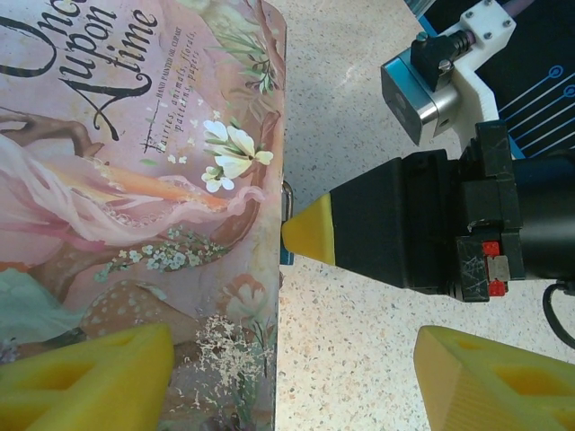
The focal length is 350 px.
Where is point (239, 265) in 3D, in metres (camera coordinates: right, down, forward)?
(-0.017, 0.018, 0.128)

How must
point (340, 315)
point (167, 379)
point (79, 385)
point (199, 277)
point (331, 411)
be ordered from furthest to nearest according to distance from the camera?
point (340, 315) > point (331, 411) > point (199, 277) > point (167, 379) > point (79, 385)

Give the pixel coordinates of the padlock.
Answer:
(285,258)

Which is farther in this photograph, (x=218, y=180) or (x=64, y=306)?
(x=218, y=180)

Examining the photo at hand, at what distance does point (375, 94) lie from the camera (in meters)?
0.41

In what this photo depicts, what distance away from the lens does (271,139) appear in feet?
0.53

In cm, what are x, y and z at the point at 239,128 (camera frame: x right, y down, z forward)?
(-2.1, -3.8, 15.4)

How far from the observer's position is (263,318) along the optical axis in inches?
4.90

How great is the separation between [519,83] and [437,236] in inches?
21.90

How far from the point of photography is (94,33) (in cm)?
13.2

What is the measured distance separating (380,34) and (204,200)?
468 mm

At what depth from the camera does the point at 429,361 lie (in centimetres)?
8.5

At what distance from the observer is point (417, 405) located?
9.45 inches

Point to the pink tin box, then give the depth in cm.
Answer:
[136,180], 11.9 cm

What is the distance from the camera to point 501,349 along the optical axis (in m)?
0.07

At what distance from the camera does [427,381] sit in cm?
8.6

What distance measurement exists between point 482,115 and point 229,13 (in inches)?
5.27

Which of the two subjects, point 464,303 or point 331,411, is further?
point 464,303

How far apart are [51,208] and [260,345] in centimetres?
7.8
